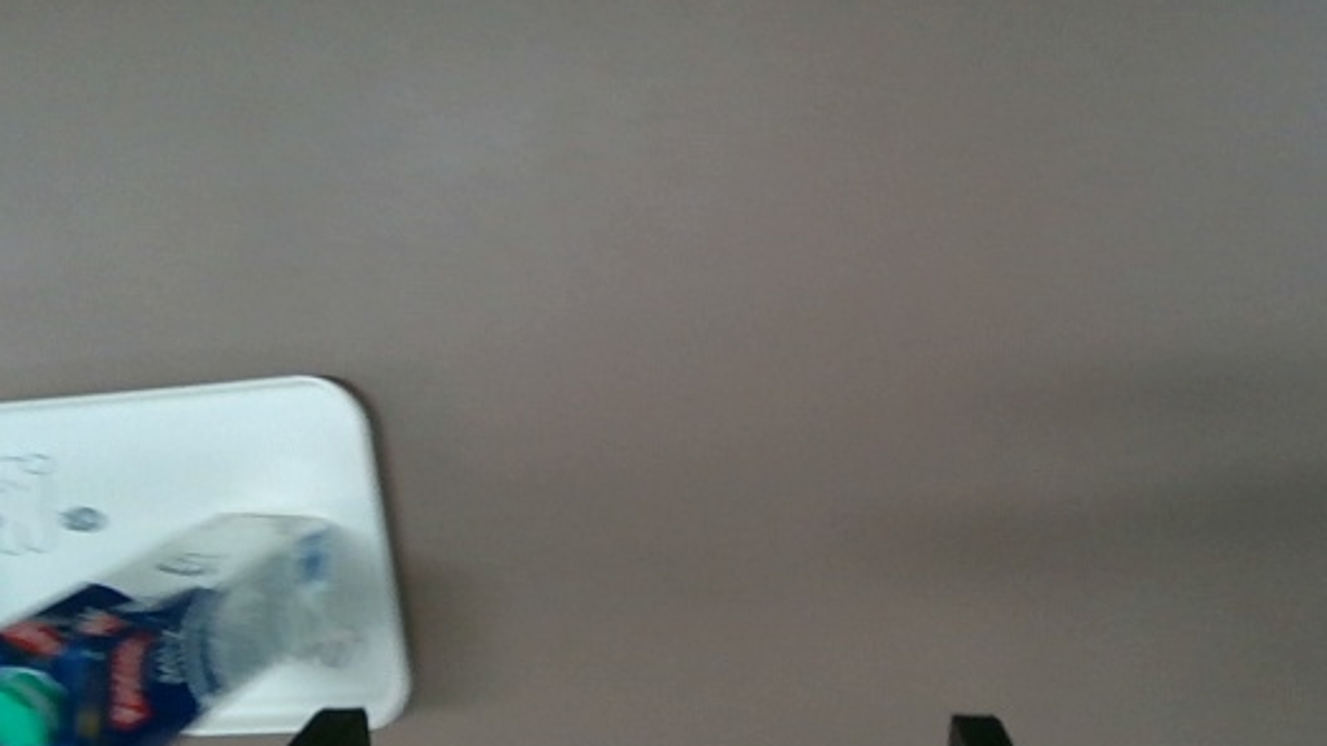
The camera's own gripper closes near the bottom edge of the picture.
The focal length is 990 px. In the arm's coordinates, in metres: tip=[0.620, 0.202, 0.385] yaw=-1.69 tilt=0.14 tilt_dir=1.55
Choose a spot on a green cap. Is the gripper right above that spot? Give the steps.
Green cap: pixel (13, 706)
Spot straight below the gripper: (802, 399)
Gap right in the picture ≈ -0.313 m
Gap up in the picture ≈ -0.101 m
Picture right, in the arm's axes = (cos(yaw), sin(yaw)) = (cos(-1.69), sin(-1.69)) = (-0.119, -0.993)
Picture up, in the arm's axes = (-sin(yaw), cos(yaw)) = (0.993, -0.119)
Move = gap right * picture right + gap up * picture up = -0.313 * (-0.119, -0.993) + (-0.101) * (0.993, -0.119) = (-0.063, 0.323) m
Target = tip + move = (0.620, 0.202) + (-0.063, 0.323) = (0.557, 0.525) m
Distance to move = sqrt((-0.063)^2 + 0.323^2) = 0.329 m
Lined up (within 0.02 m)? 0.329 >= 0.02, so no
